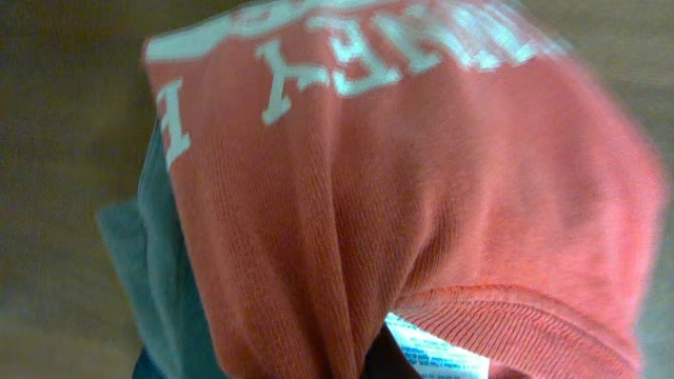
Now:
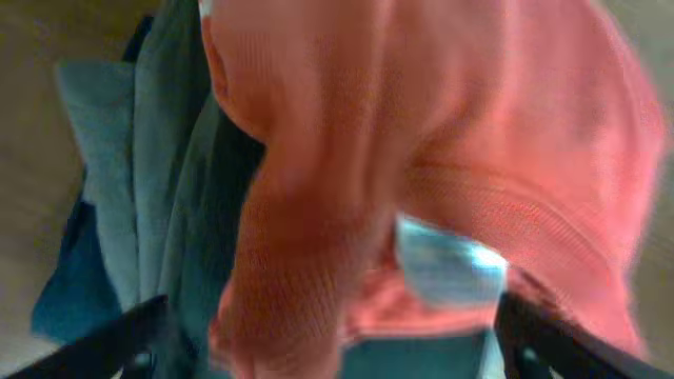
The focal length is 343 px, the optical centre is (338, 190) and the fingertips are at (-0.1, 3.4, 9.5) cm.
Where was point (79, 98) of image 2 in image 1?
[112, 234]
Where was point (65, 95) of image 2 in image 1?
[104, 234]
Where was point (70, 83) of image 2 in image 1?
[105, 224]
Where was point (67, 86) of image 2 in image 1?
[104, 227]
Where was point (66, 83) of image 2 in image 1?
[103, 225]
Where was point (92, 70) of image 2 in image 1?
[115, 209]
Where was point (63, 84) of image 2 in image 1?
[102, 226]
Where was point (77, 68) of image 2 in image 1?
[109, 209]
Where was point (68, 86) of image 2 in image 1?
[105, 226]
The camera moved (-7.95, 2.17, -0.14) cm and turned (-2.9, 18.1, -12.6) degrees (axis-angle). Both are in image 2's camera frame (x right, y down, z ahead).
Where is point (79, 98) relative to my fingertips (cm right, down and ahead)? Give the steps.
Match in image 1: (112, 234)
Lens distortion: small
Corrected for the turn = (112, 234) rotated by (2.9, -18.1, 12.6) degrees = (-96, 146)
Disparity in x = -96 − 79 = -175 px
Pixels from centre = -96 − 338 = -434 px
Depth = (focal length × move right − pixels from centre × move ahead) / disparity = (343 × (-7.95) − (-434) × (-0.14)) / (-175) = (-2726.85 − 60.76) / (-175) = -2787.61 / (-175) = 15.9 cm
Right of the camera ≈ -12.2 cm
Down from the camera ≈ -4.3 cm
From the fingertips = (right, down, depth) − fingertips = (-12.2, -4.3, 15.9) − (-0.1, 3.4, 9.5) = (-12.1, -7.7, 6.4) cm
If I closed now, would that point be between the fingertips? no
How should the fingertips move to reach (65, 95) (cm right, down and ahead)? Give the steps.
Match in image 1: (104, 234)
Lens distortion: small
Corrected for the turn = (104, 234) rotated by (2.9, -18.1, 12.6) degrees = (-110, 144)
Disparity in x = -110 − 65 = -175 px
Pixels from centre = -110 − 338 = -448 px
Depth = (focal length × move right − pixels from centre × move ahead) / disparity = (343 × (-7.95) − (-448) × (-0.14)) / (-175) = (-2726.85 − 62.72) / (-175) = -2789.57 / (-175) = 15.9 cm
Right of the camera ≈ -12.8 cm
Down from the camera ≈ -4.5 cm
From the fingertips = (right, down, depth) − fingertips = (-12.8, -4.5, 15.9) − (-0.1, 3.4, 9.5) = (-12.7, -7.9, 6.4) cm
If I closed now, would that point be between the fingertips? no
